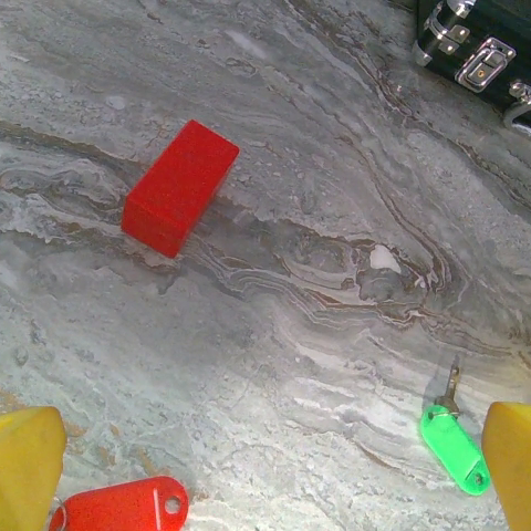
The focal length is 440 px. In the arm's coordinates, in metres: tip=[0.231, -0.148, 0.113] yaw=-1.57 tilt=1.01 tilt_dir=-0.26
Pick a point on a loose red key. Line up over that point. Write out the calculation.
Loose red key: at (122, 509)
Going straight down, the gripper lands at: (175, 465)
Error right in the picture ≈ -0.019 m
Error up in the picture ≈ -0.016 m
Picture right, in the arm's axes = (cos(yaw), sin(yaw)) = (cos(-1.57), sin(-1.57)) = (0.001, -1.000)
Picture up, in the arm's axes = (-sin(yaw), cos(yaw)) = (1.000, 0.001)
Move = error right · picture right + error up · picture up = -0.019 · (0.001, -1.000) + (-0.016) · (1.000, 0.001) = (-0.016, 0.019) m
New position = tip + move = (0.231, -0.148) + (-0.016, 0.019) = (0.215, -0.129) m
Length of the move = √((-0.016)² + 0.019²) = 0.025 m
Lined up already (within 0.02 m)? 0.025 ≥ 0.02, so no
